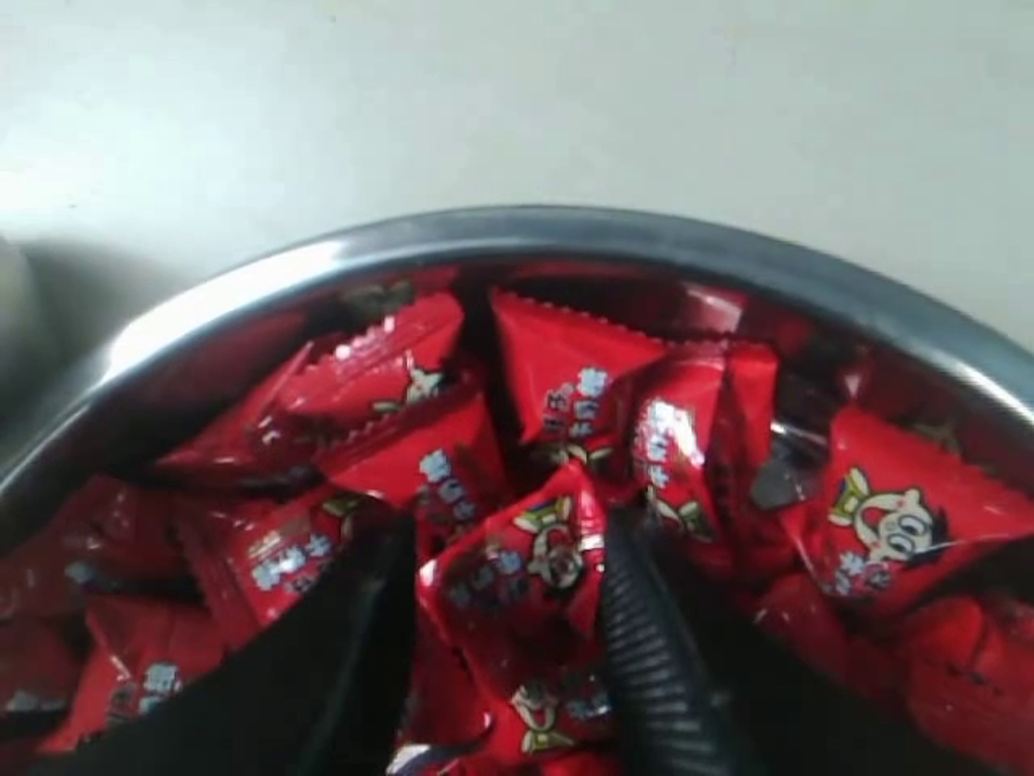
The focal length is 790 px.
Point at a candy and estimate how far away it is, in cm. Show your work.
Pixel: (572, 362)
Endpoints: (536, 443), (581, 313)
Span in the image = sqrt((581 - 536)^2 + (443 - 313)^2) = 138 px
Physical span: about 2.4 cm
Distance from the camera = focal length * physical span / span in the image = 790 * 2.4 / 138 = 13.7 cm
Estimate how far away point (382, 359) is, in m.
0.123
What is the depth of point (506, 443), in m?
0.136
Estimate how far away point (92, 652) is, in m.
0.131
